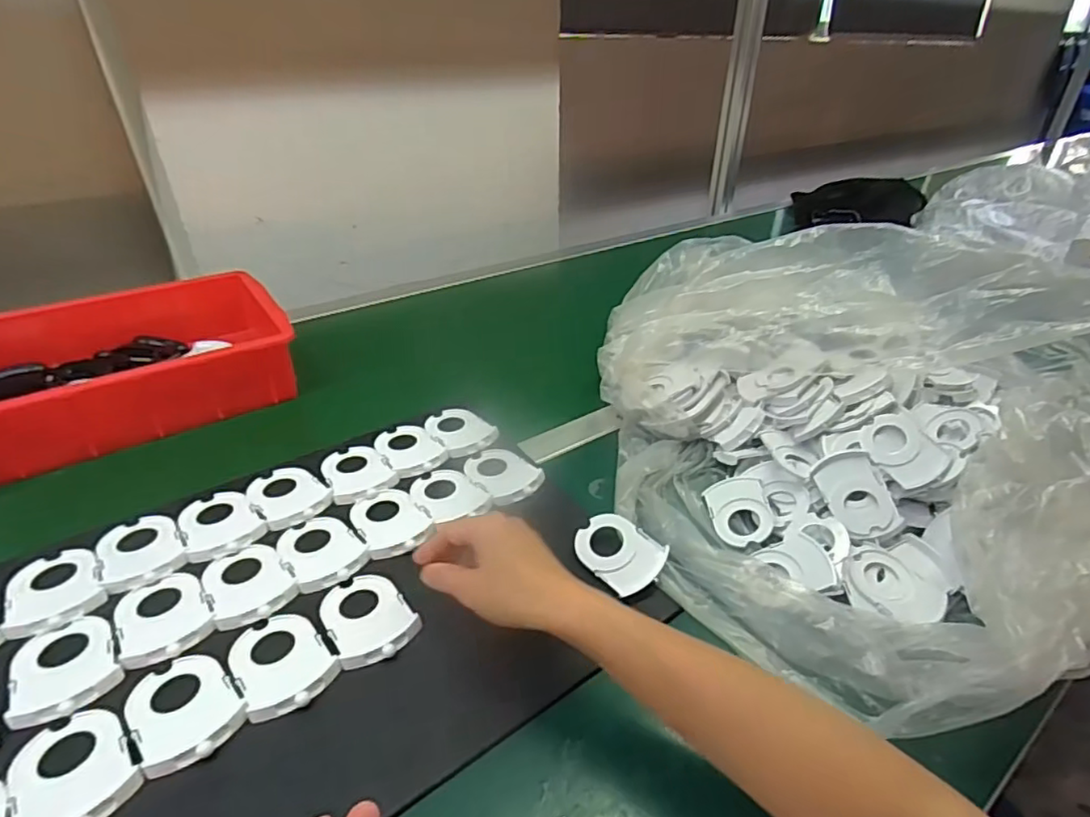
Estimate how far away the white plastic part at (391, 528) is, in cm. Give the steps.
Endpoints: (369, 555), (431, 518)
Real size: about 6.5 cm
Apparent size = sqrt((431 - 369)^2 + (555 - 518)^2) = 72 px
Focal length: about 620 px
Depth = focal length * real size / apparent size = 620 * 6.5 / 72 = 56.0 cm
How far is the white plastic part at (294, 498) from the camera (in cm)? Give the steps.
Endpoints: (258, 513), (322, 482)
Real size: about 6.7 cm
Apparent size = sqrt((322 - 258)^2 + (513 - 482)^2) = 71 px
Depth = focal length * real size / apparent size = 620 * 6.7 / 71 = 58.5 cm
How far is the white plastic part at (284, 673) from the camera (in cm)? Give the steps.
Endpoints: (235, 684), (327, 646)
Real size: about 7.0 cm
Apparent size = sqrt((327 - 235)^2 + (684 - 646)^2) = 100 px
Depth = focal length * real size / apparent size = 620 * 7.0 / 100 = 43.4 cm
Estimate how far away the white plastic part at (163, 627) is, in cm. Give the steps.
Endpoints: (118, 652), (212, 614)
Real size: about 7.6 cm
Apparent size = sqrt((212 - 118)^2 + (652 - 614)^2) = 101 px
Depth = focal length * real size / apparent size = 620 * 7.6 / 101 = 46.7 cm
